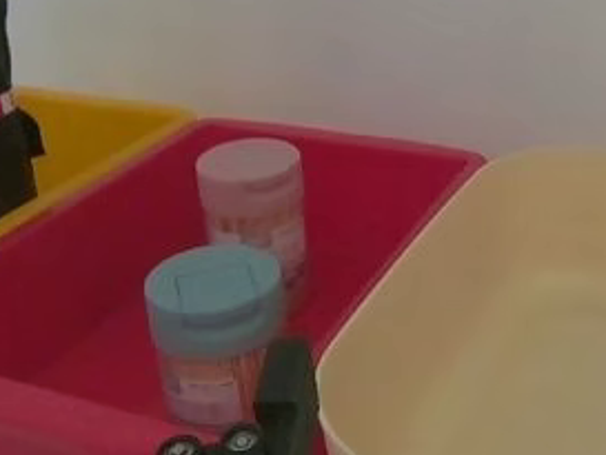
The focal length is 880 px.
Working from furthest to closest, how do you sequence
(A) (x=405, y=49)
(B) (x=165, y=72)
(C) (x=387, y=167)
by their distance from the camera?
1. (B) (x=165, y=72)
2. (A) (x=405, y=49)
3. (C) (x=387, y=167)

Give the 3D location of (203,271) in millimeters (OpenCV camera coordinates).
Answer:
(-35, 16, 333)

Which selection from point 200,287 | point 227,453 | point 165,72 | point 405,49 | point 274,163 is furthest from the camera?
point 165,72

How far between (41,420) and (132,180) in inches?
7.29

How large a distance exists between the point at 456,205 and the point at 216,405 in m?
0.135

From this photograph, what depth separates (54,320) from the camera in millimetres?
428

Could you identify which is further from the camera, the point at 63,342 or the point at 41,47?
the point at 41,47

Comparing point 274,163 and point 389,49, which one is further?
point 389,49

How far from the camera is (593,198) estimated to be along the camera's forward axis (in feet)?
1.413

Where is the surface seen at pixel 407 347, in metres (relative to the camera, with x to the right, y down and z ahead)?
(0.042, 0.047, 0.348)

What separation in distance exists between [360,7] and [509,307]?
0.672 feet

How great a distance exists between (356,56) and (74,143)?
0.177 metres

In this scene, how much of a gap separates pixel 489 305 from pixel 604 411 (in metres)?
0.083

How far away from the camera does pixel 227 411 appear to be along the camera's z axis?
0.330 m

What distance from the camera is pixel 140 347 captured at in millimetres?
436

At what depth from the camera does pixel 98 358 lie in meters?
0.433

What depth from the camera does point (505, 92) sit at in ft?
1.637

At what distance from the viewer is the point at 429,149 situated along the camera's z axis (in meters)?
0.451

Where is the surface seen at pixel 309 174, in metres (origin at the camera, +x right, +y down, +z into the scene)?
(0.005, -0.029, 0.483)

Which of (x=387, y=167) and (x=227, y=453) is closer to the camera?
(x=227, y=453)

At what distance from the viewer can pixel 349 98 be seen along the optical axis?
1.804 ft

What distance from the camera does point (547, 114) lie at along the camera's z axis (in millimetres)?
492

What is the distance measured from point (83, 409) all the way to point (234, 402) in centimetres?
5.6
